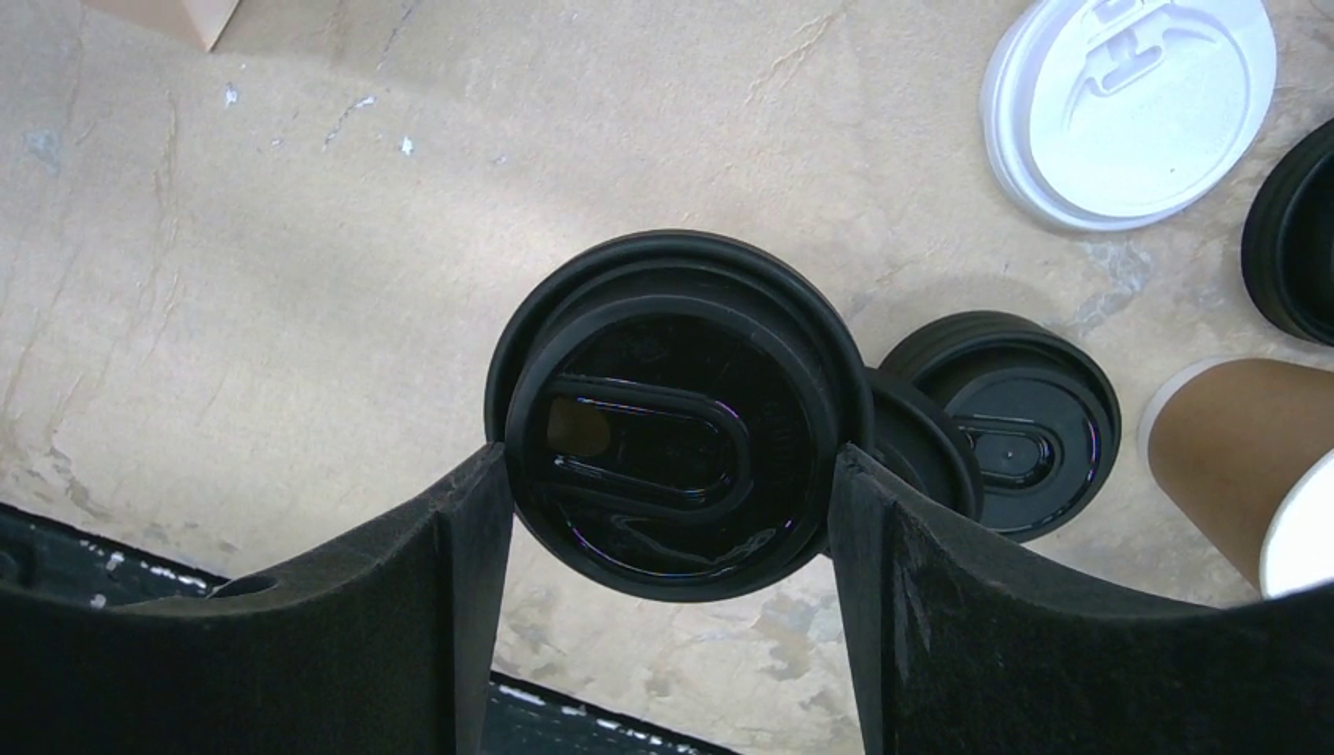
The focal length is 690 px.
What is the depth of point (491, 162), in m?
0.265
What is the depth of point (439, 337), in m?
0.289
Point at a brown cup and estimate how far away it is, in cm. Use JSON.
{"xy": [1238, 417], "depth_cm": 22.9}
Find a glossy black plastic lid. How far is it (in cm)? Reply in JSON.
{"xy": [678, 400], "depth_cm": 13.9}
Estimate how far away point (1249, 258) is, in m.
0.252
